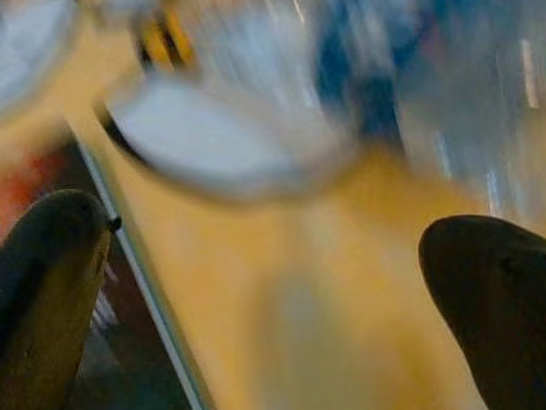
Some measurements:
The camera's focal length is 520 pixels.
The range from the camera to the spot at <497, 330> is 85 mm.
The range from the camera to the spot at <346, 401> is 137 mm.
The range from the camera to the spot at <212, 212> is 178 mm.
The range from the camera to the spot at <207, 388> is 146 mm.
